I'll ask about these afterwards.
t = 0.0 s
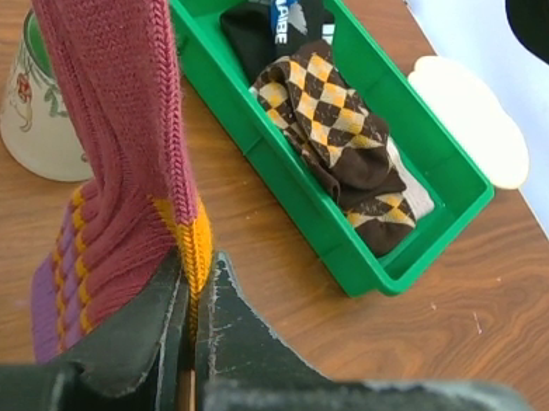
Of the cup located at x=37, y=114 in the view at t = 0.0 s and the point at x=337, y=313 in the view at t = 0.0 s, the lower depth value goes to the cup located at x=37, y=114 in the view at t = 0.0 s.
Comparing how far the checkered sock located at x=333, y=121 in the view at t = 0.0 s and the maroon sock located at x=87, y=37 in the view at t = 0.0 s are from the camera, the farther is the checkered sock.
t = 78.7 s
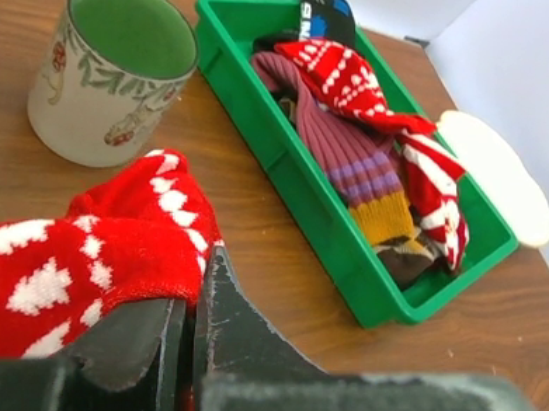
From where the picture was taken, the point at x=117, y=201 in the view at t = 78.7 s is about 14 cm away.
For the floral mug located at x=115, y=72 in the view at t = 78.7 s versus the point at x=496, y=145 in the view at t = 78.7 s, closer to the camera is the floral mug located at x=115, y=72 in the view at t = 78.7 s.
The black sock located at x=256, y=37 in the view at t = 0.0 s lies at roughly 61 cm from the camera.
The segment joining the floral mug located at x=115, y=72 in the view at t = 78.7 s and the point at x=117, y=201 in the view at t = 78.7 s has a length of 24 cm.
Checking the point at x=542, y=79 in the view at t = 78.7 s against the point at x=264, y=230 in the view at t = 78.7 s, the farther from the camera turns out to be the point at x=542, y=79 in the view at t = 78.7 s.
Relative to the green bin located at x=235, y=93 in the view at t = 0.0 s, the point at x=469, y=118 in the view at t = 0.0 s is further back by 26 cm.
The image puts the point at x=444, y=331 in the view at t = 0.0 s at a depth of 58 cm.
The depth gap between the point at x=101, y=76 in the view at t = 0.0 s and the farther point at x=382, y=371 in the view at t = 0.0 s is 39 cm.
